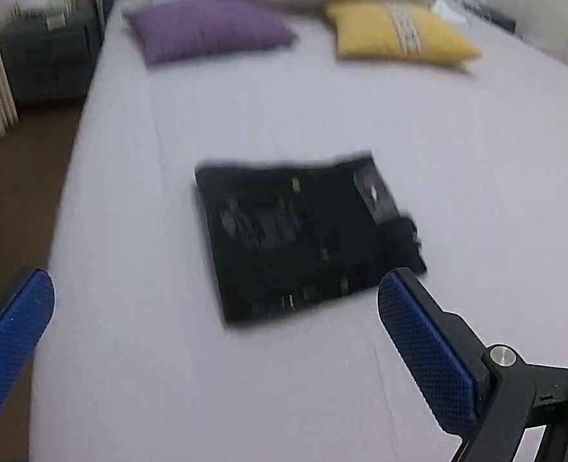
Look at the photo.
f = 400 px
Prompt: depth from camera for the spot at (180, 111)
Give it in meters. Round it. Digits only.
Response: 0.79

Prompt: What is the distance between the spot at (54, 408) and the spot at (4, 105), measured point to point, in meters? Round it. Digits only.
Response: 2.31

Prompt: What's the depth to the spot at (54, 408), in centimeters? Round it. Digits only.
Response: 33

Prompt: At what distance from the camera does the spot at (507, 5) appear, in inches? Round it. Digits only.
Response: 97

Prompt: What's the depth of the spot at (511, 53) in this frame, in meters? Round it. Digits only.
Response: 1.44

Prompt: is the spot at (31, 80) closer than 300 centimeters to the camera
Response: Yes

